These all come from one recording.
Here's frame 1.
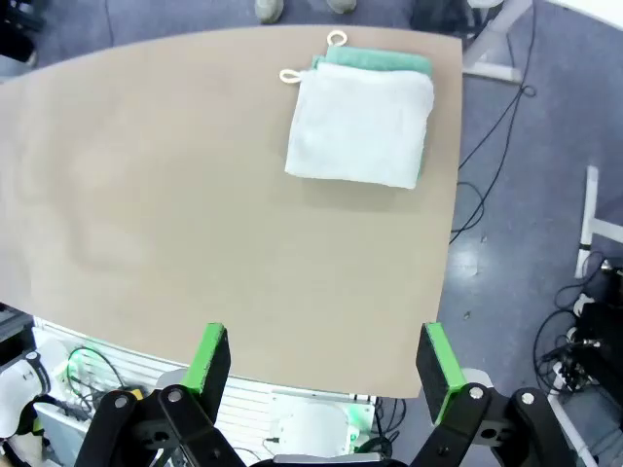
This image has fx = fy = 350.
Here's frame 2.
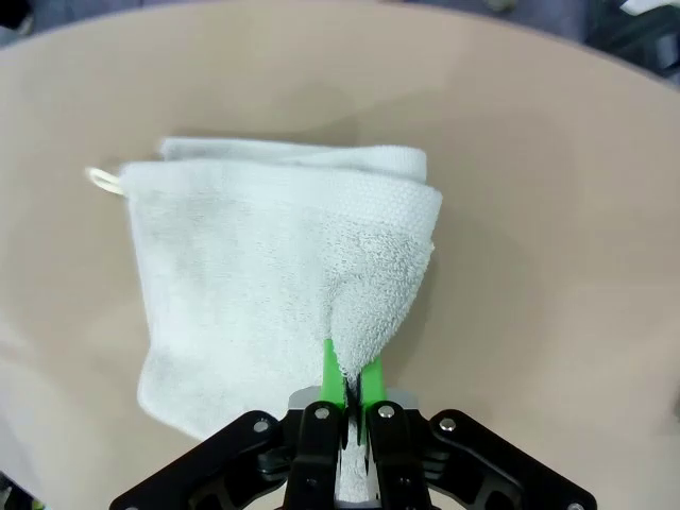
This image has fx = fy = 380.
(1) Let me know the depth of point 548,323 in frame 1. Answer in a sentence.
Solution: From the look of it, point 548,323 in frame 1 is 135.1cm from the camera.
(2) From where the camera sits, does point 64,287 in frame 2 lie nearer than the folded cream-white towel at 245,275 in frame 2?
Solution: no
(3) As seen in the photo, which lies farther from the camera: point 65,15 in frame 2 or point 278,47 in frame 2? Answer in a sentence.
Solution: Of point 65,15 in frame 2 and point 278,47 in frame 2, the more distant from the viewpoint is point 65,15 in frame 2.
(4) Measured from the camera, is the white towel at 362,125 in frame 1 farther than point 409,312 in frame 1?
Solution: no
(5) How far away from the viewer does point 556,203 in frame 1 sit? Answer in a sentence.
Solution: The camera is separated from point 556,203 in frame 1 by 125.2cm.
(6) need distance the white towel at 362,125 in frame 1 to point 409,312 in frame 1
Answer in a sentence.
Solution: Point 409,312 in frame 1 lies at a distance from the white towel at 362,125 in frame 1 of about 29.3cm.
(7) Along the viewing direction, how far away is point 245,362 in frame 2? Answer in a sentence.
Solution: From the lens, point 245,362 in frame 2 is about 19.2cm away.
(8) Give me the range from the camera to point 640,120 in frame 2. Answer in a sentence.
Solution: The z-distance from the camera to point 640,120 in frame 2 is 16.4cm.
